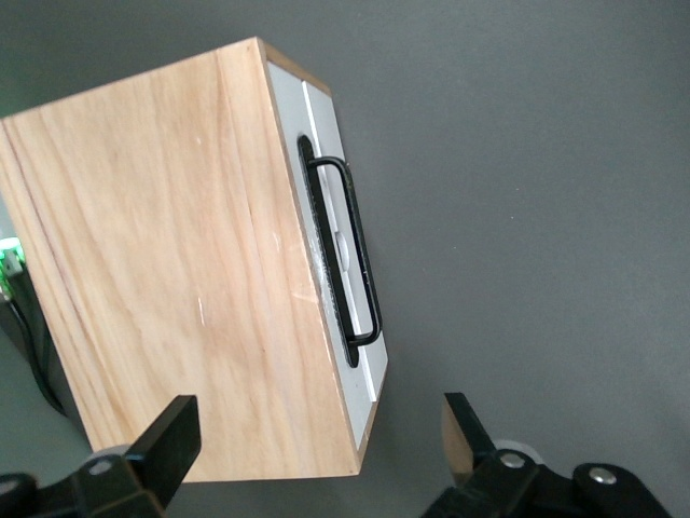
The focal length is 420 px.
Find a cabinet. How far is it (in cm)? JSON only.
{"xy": [163, 281], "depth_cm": 34.1}
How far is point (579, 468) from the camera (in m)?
0.100
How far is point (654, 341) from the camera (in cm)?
47.4
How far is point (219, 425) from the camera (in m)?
0.363
